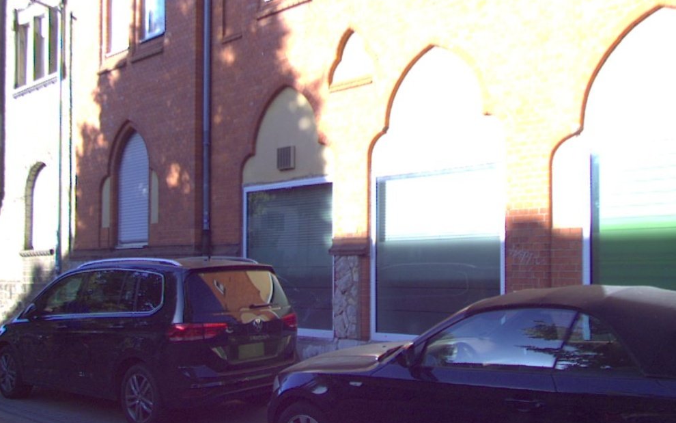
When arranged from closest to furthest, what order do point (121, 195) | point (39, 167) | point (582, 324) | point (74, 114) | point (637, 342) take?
point (637, 342)
point (582, 324)
point (121, 195)
point (74, 114)
point (39, 167)

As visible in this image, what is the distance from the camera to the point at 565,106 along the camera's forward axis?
25.2 ft

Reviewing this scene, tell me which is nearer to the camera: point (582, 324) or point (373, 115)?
point (582, 324)

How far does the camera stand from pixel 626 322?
3508mm

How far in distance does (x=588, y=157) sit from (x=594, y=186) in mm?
319

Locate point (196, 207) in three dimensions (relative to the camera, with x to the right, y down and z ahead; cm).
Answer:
(-241, -6, 1161)

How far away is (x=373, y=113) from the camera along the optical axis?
30.8ft

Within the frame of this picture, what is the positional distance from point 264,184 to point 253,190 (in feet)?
0.99

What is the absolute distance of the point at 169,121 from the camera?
478 inches

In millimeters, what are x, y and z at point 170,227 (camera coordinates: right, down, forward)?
(-2950, 291, 11957)

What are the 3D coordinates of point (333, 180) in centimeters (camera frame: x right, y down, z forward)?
(-6, -43, 989)

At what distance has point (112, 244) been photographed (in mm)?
13405

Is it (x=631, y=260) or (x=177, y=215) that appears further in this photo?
(x=177, y=215)

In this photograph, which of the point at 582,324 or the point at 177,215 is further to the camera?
the point at 177,215

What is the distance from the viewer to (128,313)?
22.1 feet

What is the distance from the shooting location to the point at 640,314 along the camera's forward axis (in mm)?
3527

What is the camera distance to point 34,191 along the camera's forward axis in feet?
54.2

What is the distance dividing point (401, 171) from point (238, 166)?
326 cm

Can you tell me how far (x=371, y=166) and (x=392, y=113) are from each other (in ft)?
2.49

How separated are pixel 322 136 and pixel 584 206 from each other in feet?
13.1

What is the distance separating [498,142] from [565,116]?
33.8 inches

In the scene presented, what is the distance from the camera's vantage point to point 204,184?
38.1 ft

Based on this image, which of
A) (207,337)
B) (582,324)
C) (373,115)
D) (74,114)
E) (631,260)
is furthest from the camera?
(74,114)
